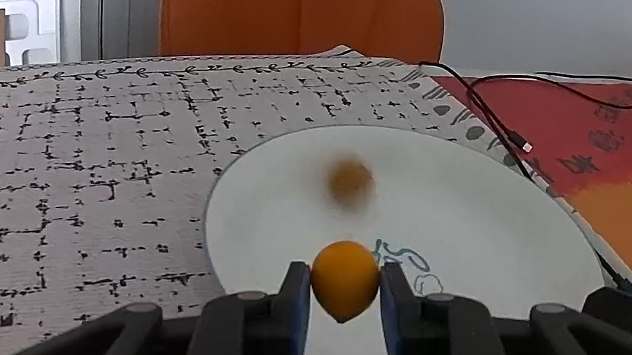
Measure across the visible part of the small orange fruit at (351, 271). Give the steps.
Real span ≈ 2.0 cm
Endpoints: (319, 303), (370, 253)
Apparent span = √((370 − 319)² + (303 − 253)²) = 71 px
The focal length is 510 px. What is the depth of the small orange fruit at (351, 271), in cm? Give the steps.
Depth = focal length × real span / apparent span = 510 × 2.0 / 71 = 14.4 cm
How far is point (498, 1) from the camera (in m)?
1.085
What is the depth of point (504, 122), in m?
0.490
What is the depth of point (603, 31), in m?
0.844
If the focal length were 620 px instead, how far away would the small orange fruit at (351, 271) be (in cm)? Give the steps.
Depth = focal length × real span / apparent span = 620 × 2.0 / 71 = 17.5 cm
